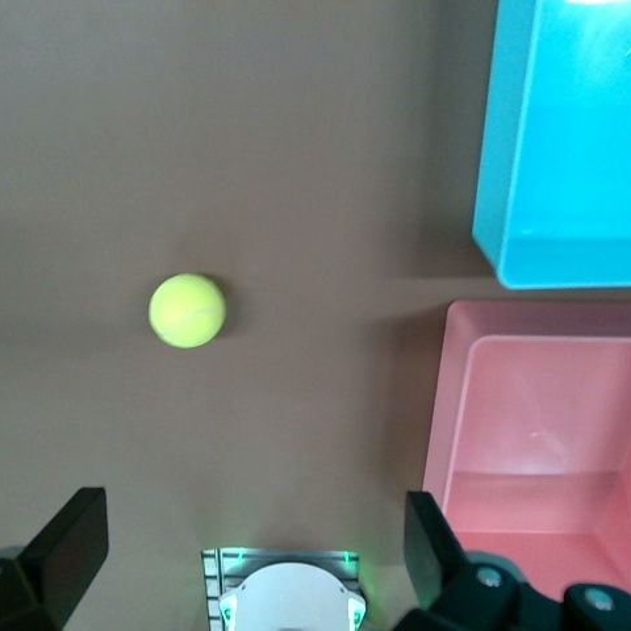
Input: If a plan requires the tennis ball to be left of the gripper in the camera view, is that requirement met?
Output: yes
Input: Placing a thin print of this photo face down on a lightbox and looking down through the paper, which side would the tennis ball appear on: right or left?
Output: right
